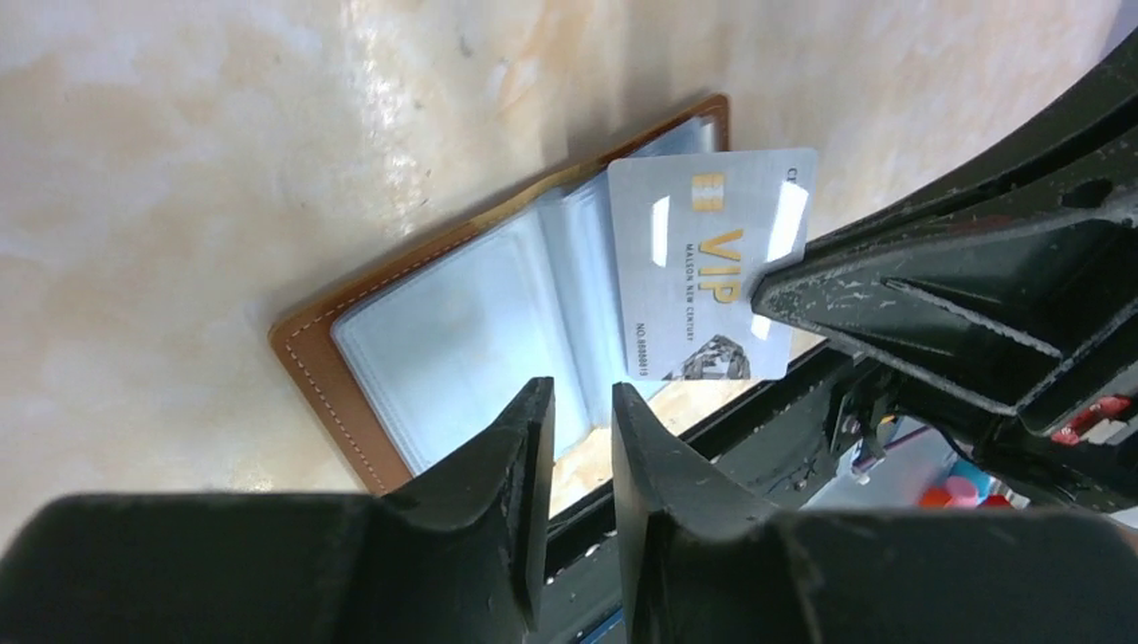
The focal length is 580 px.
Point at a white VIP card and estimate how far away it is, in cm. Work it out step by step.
Position in the image: (709, 208)
Opposite edges: (618, 271), (787, 263)
Size in pixels = √((787 − 618)² + (271 − 263)²) = 169 px
Actual size ≈ 5.0 cm
Distance = focal length × actual size ÷ size in pixels = 580 × 5.0 ÷ 169 = 17.2 cm
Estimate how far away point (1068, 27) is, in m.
0.399
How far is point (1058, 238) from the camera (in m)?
0.144
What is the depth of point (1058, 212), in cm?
13.4
